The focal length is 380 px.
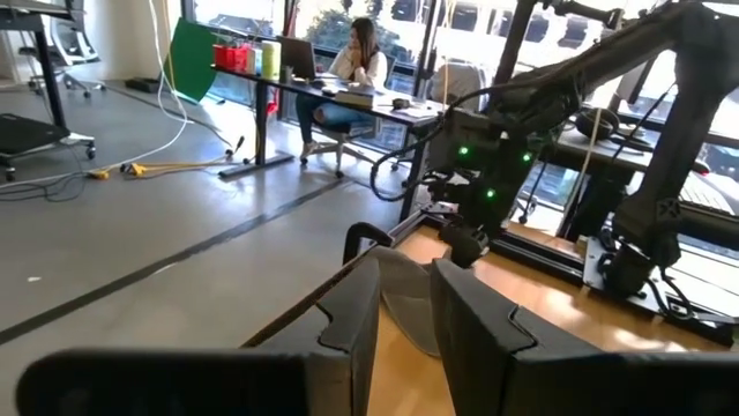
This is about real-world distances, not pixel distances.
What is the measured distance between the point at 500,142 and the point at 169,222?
216.1 centimetres

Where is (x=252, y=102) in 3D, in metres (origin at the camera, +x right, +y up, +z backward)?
(-1.331, 1.207, -4.111)

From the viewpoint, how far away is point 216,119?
12.568ft

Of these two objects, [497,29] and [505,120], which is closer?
[505,120]

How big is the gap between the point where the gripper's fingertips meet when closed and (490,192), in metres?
0.387

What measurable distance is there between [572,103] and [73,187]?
283.6cm

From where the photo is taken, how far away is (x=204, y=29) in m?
3.596

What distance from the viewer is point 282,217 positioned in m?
2.397

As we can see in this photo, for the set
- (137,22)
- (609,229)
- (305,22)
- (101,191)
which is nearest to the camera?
(609,229)

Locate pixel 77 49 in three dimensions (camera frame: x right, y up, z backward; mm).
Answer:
(-3054, 1682, -3826)

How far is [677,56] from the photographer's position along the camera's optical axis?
46.1 cm

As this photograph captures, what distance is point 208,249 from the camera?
6.491 ft

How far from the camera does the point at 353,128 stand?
10.036ft

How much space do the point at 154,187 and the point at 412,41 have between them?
95.37 inches

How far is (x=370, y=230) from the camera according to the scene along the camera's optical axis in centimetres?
63.1

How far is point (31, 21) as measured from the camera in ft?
7.657

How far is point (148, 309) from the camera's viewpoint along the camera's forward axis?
5.066ft

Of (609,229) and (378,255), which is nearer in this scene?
(378,255)

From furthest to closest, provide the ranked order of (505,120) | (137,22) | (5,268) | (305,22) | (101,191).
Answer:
1. (137,22)
2. (305,22)
3. (101,191)
4. (5,268)
5. (505,120)

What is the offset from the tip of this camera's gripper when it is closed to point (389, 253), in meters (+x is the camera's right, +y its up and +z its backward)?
(0.014, -0.041, -0.430)

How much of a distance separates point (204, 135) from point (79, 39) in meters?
1.821

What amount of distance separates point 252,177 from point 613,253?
102.52 inches

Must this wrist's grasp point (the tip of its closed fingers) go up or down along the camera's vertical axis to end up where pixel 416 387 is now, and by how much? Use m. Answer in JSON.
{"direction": "down", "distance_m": 0.173}

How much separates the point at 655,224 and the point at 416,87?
10.175 ft

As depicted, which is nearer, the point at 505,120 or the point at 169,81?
the point at 505,120

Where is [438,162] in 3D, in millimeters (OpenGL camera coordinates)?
(84, 63, -481)

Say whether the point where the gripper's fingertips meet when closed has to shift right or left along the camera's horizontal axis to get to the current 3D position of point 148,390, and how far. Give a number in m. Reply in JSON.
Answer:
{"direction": "left", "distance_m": 0.031}
